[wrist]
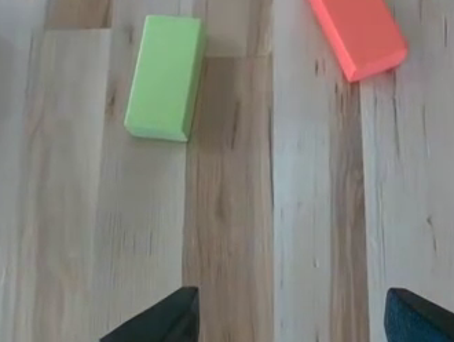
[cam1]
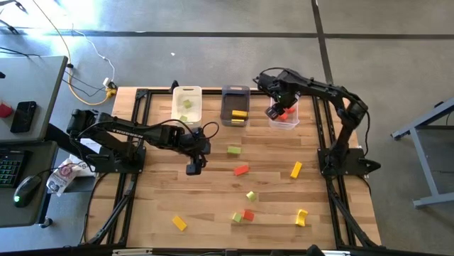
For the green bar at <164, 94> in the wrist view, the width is 1.2 in.
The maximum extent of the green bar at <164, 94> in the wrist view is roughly 2.5 in.
